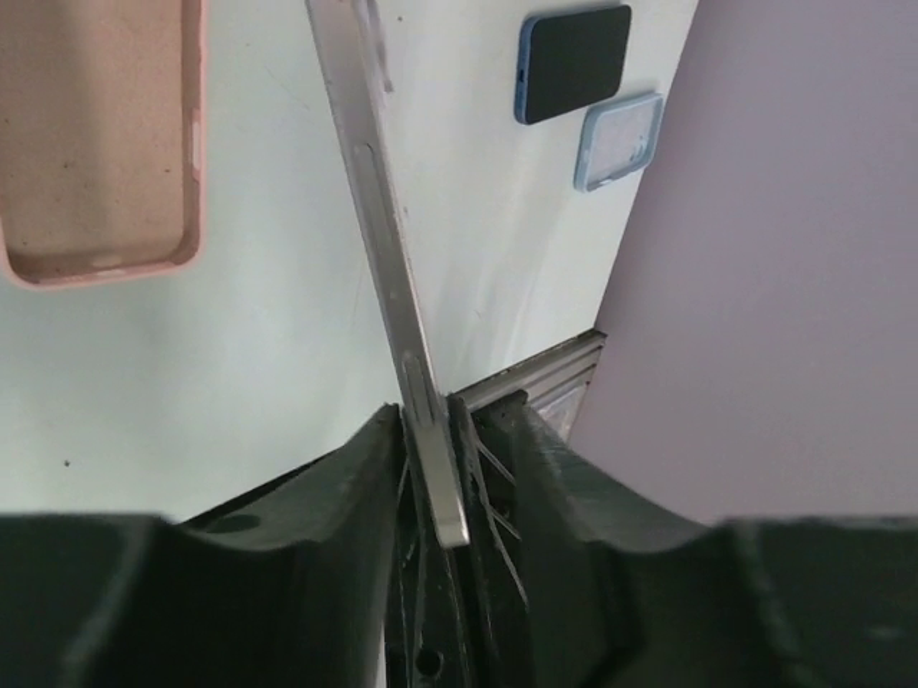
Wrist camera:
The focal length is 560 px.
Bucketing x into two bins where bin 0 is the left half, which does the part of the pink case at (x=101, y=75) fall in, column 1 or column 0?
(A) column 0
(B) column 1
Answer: A
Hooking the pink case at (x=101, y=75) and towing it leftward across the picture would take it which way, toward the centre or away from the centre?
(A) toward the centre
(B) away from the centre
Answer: B
